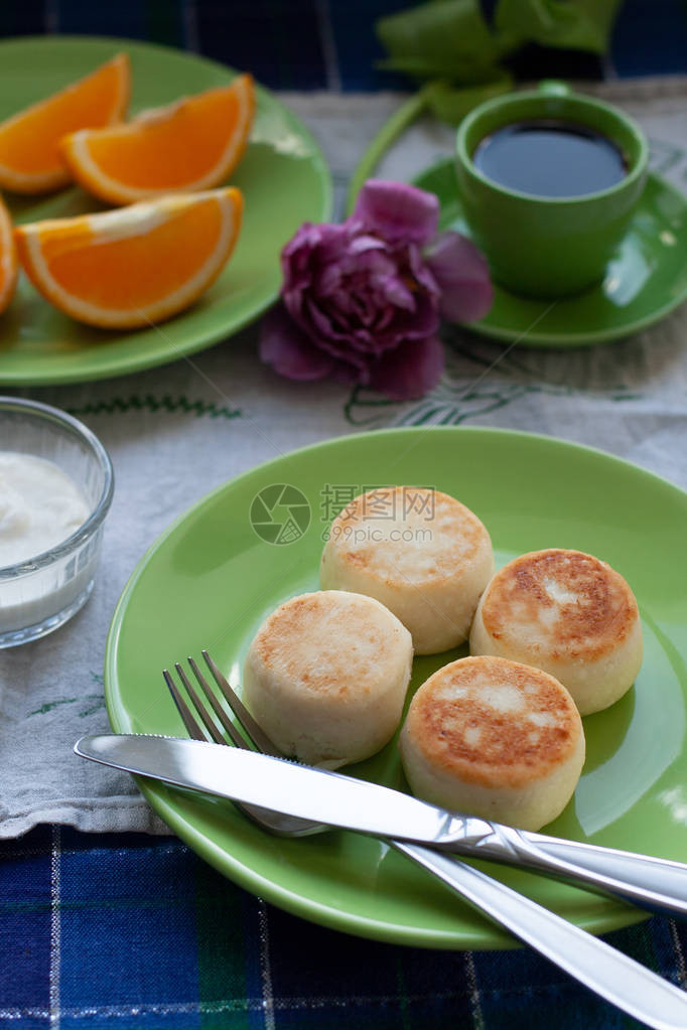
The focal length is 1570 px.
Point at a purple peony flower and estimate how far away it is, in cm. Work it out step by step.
Pixel: (374, 295)
Edge pixels: (275, 369), (456, 233)
Size in pixels = sqrt((456 - 275)**2 + (369 - 233)**2) = 226 px
Actual size ~ 7.9 cm
Depth = focal length * actual size / size in pixels = 1570 * 7.9 / 226 = 54.9 cm
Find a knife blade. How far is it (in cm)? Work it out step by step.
Pixel: (281, 786)
Edge pixels: (81, 740), (489, 833)
Size in pixels = sqrt((489 - 81)**2 + (833 - 740)**2) = 418 px
Actual size ~ 10.8 cm
Depth = focal length * actual size / size in pixels = 1570 * 10.8 / 418 = 40.6 cm
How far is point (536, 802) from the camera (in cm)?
40.5
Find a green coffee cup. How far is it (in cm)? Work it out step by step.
Pixel: (549, 222)
Edge pixels: (545, 296), (551, 82)
Size in pixels = sqrt((551 - 545)**2 + (296 - 82)**2) = 214 px
Actual size ~ 7.6 cm
Depth = focal length * actual size / size in pixels = 1570 * 7.6 / 214 = 55.8 cm
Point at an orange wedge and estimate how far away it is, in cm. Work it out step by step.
Pixel: (132, 258)
Edge pixels: (31, 280), (237, 233)
Size in pixels = sqrt((237 - 31)**2 + (280 - 233)**2) = 211 px
Actual size ~ 7.3 cm
Depth = focal length * actual size / size in pixels = 1570 * 7.3 / 211 = 54.3 cm
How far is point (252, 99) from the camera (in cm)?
61.9
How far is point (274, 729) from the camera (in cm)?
42.6
